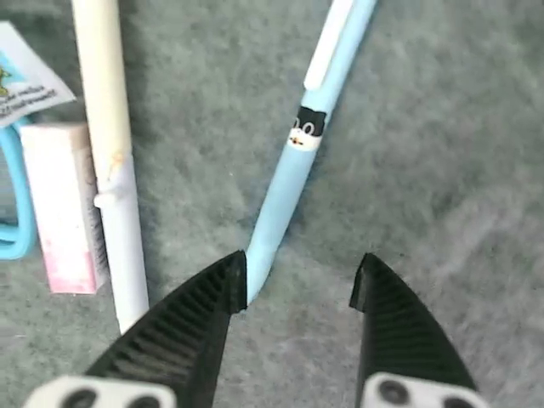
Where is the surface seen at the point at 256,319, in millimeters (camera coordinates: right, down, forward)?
(-10, 47, 159)

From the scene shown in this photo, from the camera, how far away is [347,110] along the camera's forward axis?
13.2 cm

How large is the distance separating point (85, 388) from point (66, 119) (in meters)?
0.096

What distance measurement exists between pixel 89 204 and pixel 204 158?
41 mm

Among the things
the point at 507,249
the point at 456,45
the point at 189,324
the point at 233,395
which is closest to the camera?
the point at 189,324

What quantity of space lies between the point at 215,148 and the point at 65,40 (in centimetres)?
5.9

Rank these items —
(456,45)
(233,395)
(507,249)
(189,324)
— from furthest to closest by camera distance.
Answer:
(233,395)
(507,249)
(456,45)
(189,324)

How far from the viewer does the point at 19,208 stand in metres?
0.133

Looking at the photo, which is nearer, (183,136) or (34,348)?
(183,136)

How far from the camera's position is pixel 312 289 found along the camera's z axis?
0.154 m

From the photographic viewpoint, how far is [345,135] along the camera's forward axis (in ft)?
0.441

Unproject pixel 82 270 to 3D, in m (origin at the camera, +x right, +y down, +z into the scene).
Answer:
(-0.069, 0.023, 0.134)

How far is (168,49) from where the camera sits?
0.126m

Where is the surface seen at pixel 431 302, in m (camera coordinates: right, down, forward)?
(0.062, 0.040, 0.157)

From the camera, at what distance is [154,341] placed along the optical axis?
0.089 meters

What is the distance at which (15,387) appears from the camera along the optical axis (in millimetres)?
171

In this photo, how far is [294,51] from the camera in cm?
12.6

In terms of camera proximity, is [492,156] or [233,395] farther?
[233,395]

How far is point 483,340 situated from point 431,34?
0.125 metres

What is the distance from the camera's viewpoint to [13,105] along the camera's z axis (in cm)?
12.6

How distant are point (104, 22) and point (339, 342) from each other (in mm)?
146

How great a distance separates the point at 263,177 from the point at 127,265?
59 millimetres

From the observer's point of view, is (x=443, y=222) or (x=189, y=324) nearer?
(x=189, y=324)
